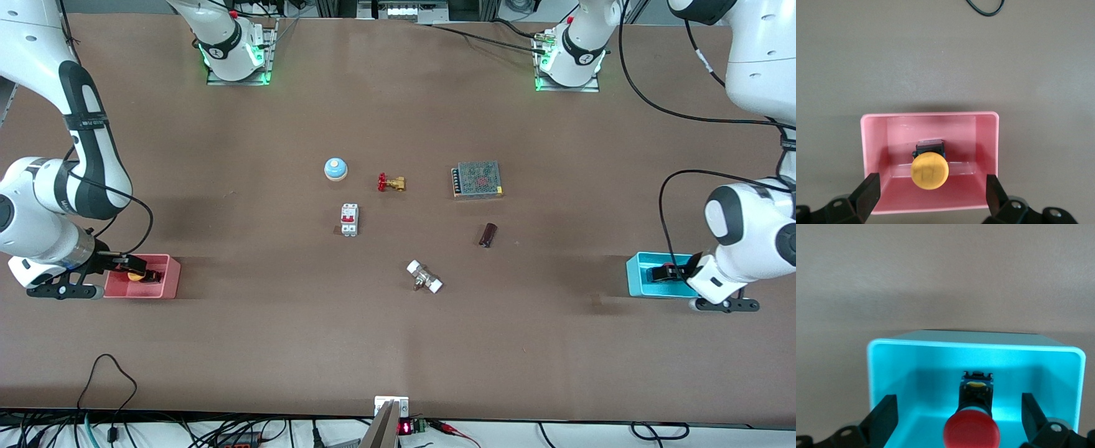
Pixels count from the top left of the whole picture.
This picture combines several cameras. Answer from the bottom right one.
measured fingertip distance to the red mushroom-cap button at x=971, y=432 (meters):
0.033
